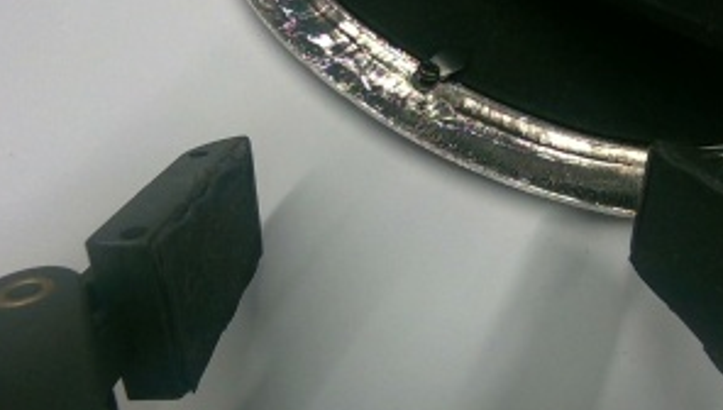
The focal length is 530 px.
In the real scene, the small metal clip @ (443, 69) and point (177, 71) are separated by 6.0 cm, point to point.
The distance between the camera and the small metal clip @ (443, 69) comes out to 11.7 cm.
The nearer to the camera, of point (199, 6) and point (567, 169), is point (567, 169).
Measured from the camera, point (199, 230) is 7.4 cm away.
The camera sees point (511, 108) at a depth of 11.5 cm.
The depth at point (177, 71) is 12.4 cm.
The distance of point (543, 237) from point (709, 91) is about 5.1 cm.
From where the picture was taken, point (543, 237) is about 10.7 cm away.
